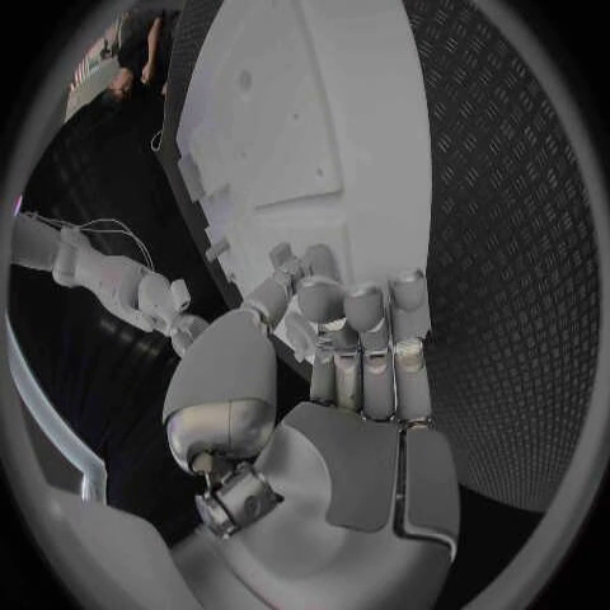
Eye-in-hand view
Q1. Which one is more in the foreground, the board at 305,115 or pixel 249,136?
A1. the board at 305,115

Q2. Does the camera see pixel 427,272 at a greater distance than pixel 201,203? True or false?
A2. false

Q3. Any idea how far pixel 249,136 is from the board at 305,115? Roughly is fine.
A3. 0.06 meters

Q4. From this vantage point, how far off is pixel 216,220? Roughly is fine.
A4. 0.27 meters

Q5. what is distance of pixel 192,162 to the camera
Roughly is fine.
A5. 0.18 meters

